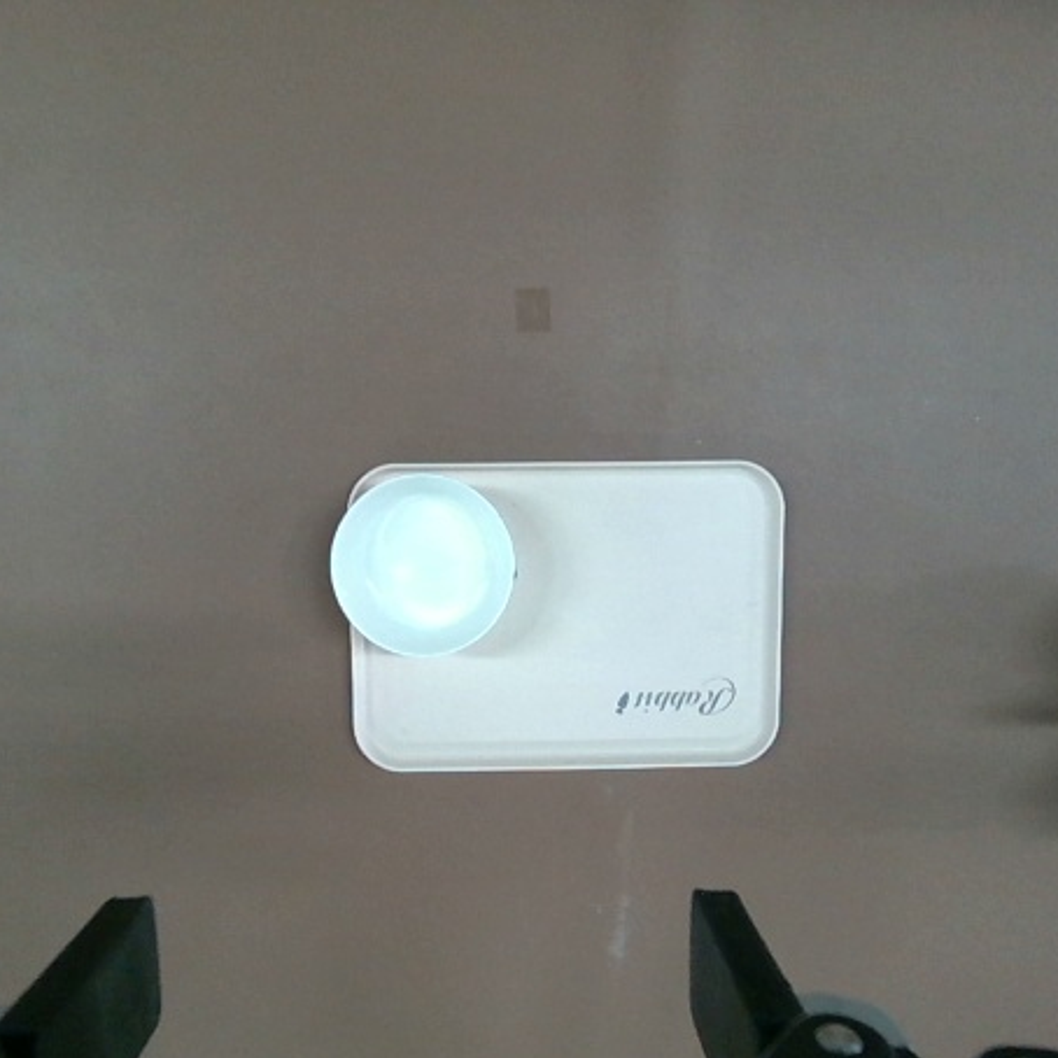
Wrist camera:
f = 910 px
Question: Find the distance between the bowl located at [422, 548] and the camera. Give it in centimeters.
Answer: Estimated at 62.1 cm.

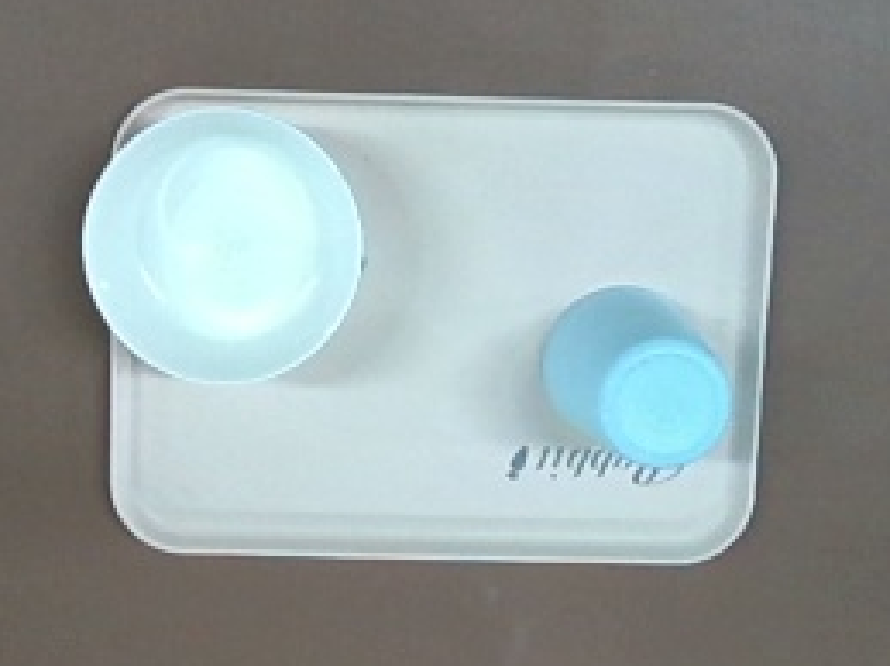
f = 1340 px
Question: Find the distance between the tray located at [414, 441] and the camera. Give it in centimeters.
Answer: Estimated at 63.5 cm.

